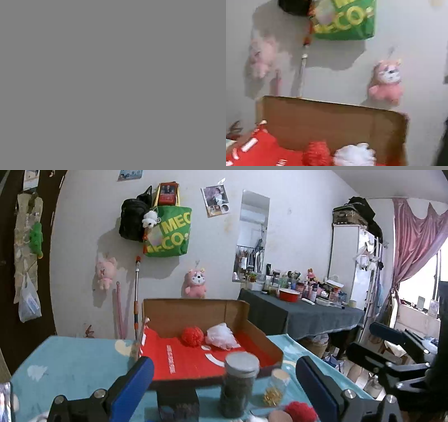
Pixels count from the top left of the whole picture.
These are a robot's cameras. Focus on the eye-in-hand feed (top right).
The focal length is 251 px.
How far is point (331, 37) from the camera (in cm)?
126.2
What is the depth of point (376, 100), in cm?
144.4
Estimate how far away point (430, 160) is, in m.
1.474
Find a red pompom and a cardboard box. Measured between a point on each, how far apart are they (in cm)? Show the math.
Red pompom: at (316, 153), depth ≈ 54.9 cm
Cardboard box: at (397, 142), depth ≈ 57.7 cm
Difference in the image plane ≈ 19.1 cm
Depth difference = 57.7 - 54.9 = 2.8 cm
Distance = sqrt(difference in the image plane^2 + depth difference^2) = sqrt(19.1^2 + 2.8^2) = 19.3 cm
